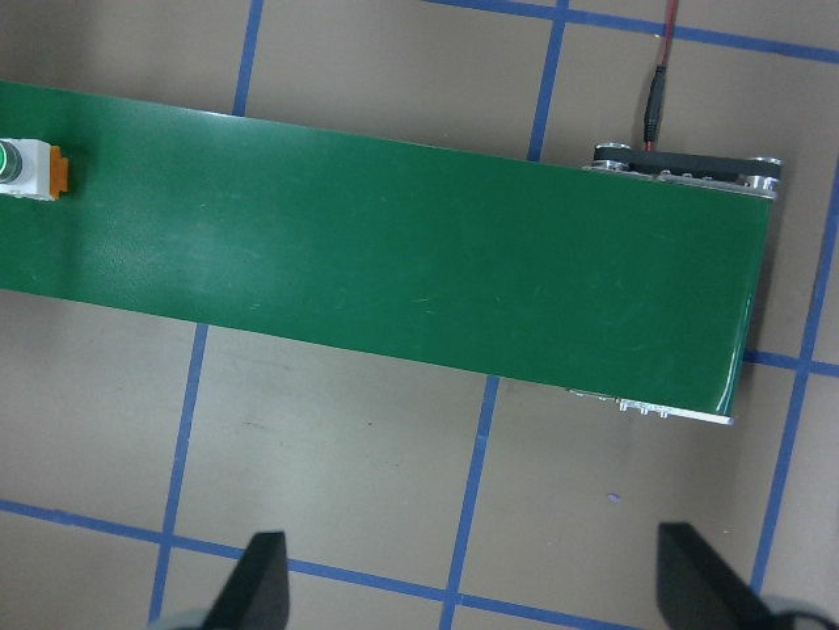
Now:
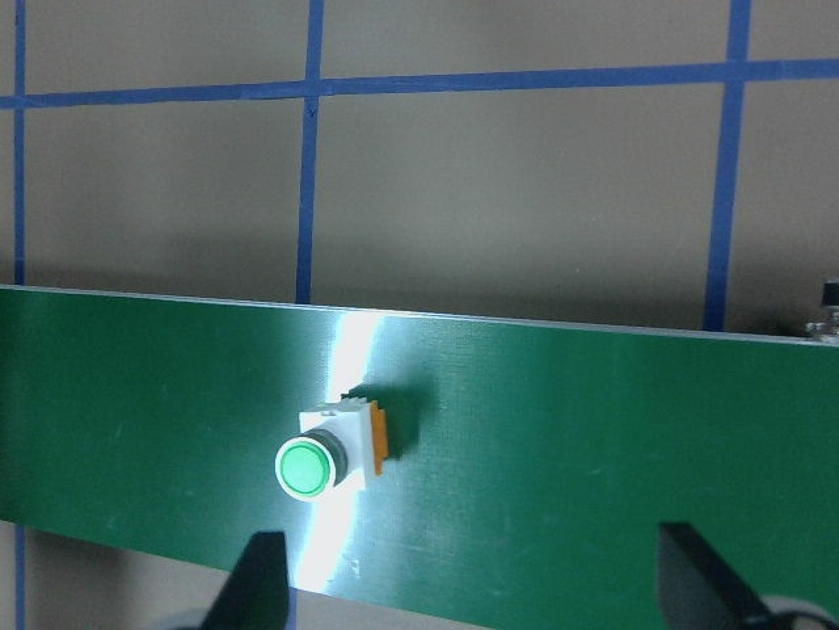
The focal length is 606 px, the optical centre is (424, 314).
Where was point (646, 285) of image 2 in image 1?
[491, 150]
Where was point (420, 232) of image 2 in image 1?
[335, 93]
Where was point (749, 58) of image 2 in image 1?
[570, 7]
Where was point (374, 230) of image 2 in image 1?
[299, 87]
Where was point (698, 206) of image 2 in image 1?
[528, 100]
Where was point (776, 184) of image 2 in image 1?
[577, 92]
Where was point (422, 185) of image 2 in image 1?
[341, 58]
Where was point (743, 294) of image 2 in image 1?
[551, 162]
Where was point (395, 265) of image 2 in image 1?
[313, 116]
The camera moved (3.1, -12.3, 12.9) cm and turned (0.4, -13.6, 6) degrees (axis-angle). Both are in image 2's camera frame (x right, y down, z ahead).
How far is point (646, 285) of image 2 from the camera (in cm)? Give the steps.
In image 1: (491, 150)
Lens distortion: small
Corrected for the turn = (491, 150) rotated by (-0.4, 13.6, -6) degrees = (624, 132)
Disparity in y = 132 − 285 = -153 px
Pixels from centre = 132 − 314 = -182 px
Depth = (focal length × move down − pixels from centre × move ahead) / disparity = (606 × (-12.3) − (-182) × 12.9) / (-153) = (-7453.8 − (-2347.8)) / (-153) = -5106 / (-153) = 33.4 cm
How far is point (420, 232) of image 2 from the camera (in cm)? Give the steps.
In image 1: (335, 93)
Lens distortion: small
Corrected for the turn = (335, 93) rotated by (-0.4, 13.6, -6) degrees = (457, 103)
Disparity in y = 103 − 232 = -129 px
Pixels from centre = 103 − 314 = -211 px
Depth = (focal length × move down − pixels from centre × move ahead) / disparity = (606 × (-12.3) − (-211) × 12.9) / (-129) = (-7453.8 − (-2721.9)) / (-129) = -4731.9 / (-129) = 36.7 cm
